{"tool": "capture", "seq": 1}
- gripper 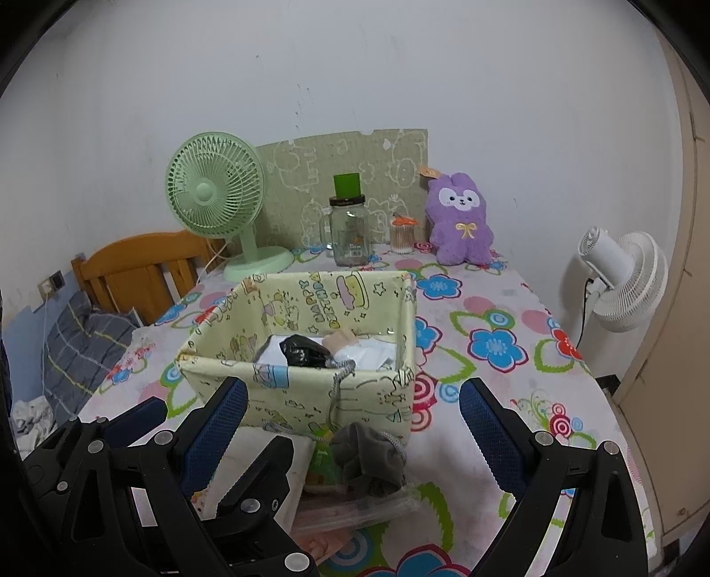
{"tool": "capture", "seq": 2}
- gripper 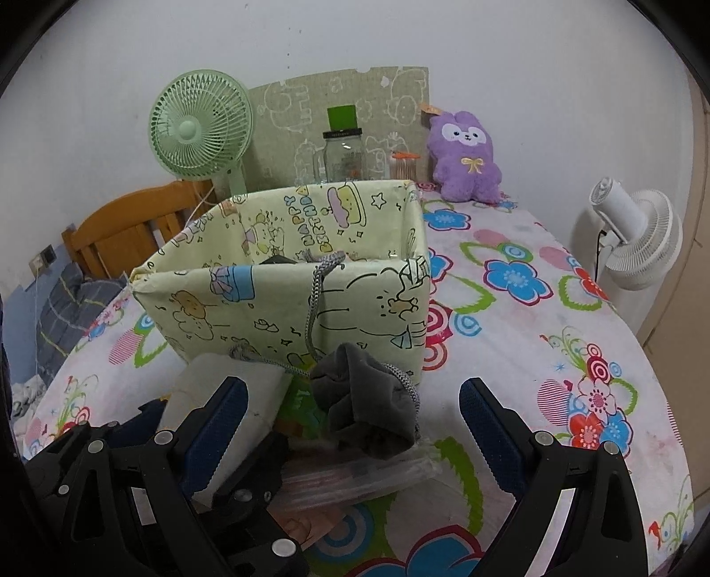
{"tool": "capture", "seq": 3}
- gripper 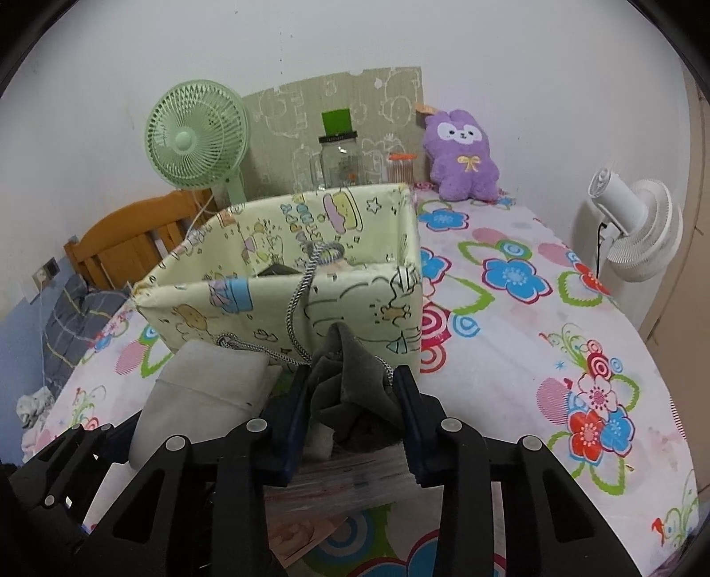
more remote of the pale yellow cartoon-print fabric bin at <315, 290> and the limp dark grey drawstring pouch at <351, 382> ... pale yellow cartoon-print fabric bin
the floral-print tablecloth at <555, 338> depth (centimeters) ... 18.6
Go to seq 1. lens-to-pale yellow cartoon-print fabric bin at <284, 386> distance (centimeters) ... 18.2
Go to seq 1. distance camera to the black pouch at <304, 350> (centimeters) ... 27.3
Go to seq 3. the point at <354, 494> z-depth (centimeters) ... 11.3
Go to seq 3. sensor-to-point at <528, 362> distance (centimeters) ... 17.5
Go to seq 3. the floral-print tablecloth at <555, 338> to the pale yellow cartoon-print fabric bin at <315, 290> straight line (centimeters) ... 20.2
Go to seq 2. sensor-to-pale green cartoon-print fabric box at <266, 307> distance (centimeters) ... 13.7
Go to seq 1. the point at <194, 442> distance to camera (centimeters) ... 6.6
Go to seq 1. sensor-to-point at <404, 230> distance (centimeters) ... 56.6
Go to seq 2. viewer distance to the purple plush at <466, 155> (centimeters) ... 41.8
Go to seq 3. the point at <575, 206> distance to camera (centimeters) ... 53.8
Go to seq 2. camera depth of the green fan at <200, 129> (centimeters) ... 33.1
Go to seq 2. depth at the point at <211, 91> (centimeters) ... 29.3
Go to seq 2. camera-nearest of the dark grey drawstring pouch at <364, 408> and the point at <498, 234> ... dark grey drawstring pouch at <364, 408>
